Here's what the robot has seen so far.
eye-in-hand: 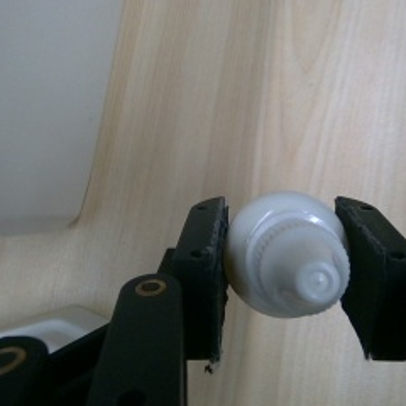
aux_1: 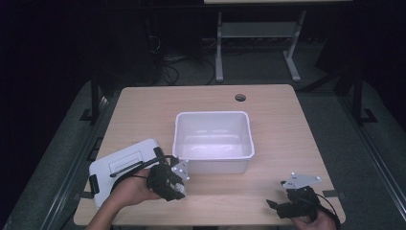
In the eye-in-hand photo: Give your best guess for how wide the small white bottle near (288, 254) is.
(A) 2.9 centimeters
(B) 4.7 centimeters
A
